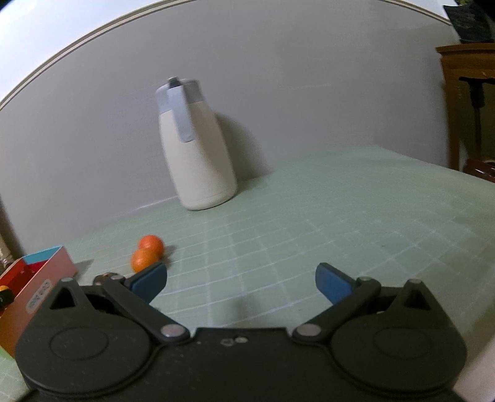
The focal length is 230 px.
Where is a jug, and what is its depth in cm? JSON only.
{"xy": [195, 150], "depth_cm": 43.0}
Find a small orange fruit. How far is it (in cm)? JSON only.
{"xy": [143, 257], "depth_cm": 28.2}
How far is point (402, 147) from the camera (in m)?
0.633
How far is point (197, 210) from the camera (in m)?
0.486
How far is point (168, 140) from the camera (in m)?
0.433
